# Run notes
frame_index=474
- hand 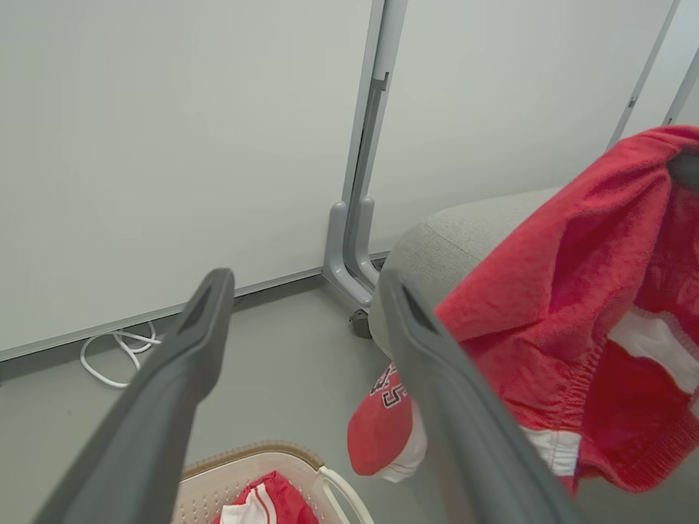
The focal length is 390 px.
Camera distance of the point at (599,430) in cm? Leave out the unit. 21.1
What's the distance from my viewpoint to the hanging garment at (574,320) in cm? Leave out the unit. 16.9
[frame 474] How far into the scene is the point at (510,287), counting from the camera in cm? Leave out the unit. 17.4
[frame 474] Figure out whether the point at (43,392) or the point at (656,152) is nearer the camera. point at (656,152)
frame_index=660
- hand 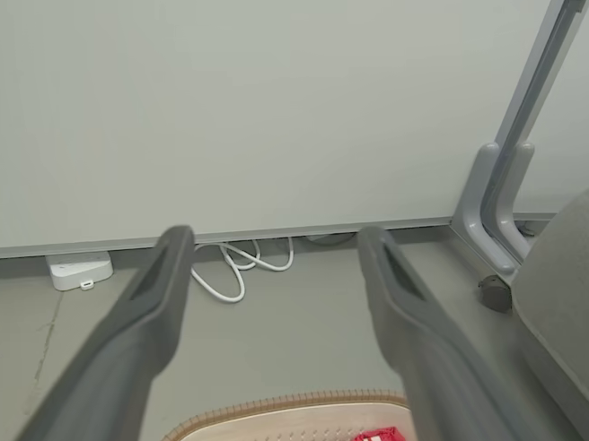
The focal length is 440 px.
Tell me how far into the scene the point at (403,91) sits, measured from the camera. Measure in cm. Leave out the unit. 67.4
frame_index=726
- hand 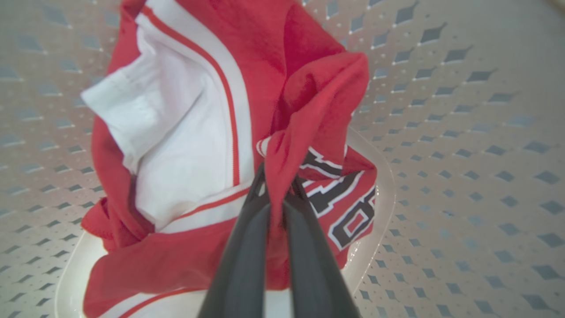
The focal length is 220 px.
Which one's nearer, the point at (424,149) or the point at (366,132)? point at (424,149)
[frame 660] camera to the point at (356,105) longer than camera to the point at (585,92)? nope
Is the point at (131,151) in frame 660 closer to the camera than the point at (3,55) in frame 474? nope
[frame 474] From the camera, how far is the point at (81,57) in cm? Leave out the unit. 44.4
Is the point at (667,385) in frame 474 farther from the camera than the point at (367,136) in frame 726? yep
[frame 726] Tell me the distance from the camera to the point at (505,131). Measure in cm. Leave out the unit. 8.2
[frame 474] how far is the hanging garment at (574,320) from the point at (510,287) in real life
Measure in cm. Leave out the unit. 2.8
